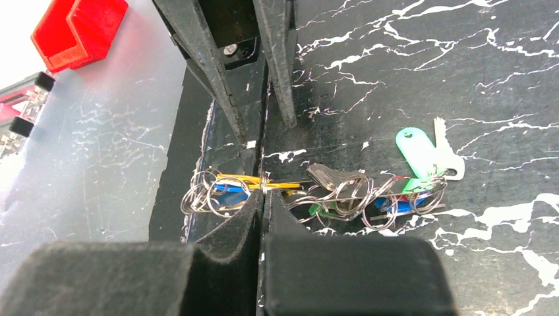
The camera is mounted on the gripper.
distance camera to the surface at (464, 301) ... 169 millimeters
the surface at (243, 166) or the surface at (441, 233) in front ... The surface at (441, 233)
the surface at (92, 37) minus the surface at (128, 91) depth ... 68 millimeters
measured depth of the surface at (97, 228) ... 335 millimeters
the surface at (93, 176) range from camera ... 384 millimeters
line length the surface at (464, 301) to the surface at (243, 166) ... 202 millimeters
